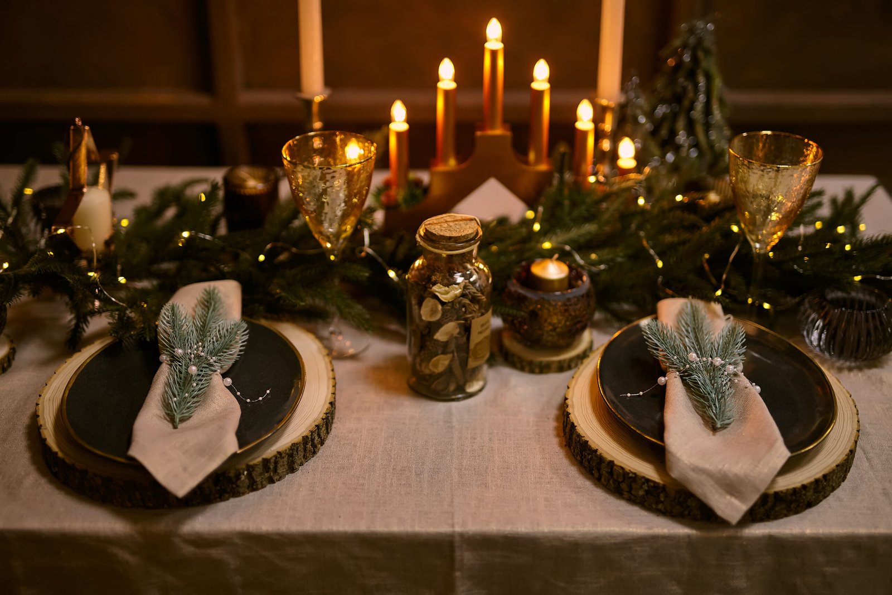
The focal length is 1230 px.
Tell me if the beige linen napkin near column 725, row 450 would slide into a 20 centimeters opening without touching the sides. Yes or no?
yes
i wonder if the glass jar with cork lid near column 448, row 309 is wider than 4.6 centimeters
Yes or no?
yes
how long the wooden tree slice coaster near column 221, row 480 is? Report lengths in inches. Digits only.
10.6
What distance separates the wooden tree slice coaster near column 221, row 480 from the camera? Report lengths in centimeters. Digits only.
111.9
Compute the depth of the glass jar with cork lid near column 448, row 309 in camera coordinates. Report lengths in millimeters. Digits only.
1206
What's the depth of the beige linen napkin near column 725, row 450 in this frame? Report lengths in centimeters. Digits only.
110.6
